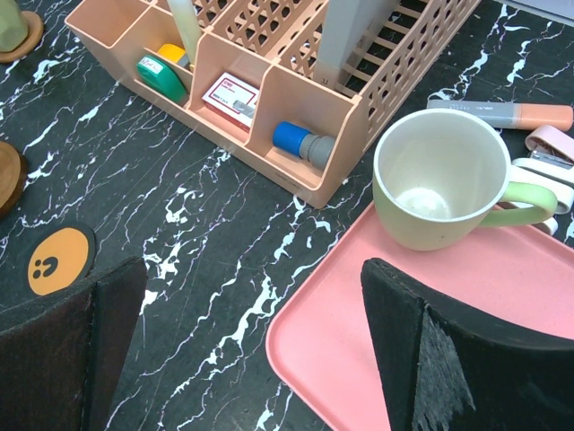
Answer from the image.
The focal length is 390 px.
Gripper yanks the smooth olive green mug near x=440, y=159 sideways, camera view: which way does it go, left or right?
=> left
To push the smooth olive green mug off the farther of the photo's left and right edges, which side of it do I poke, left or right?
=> right
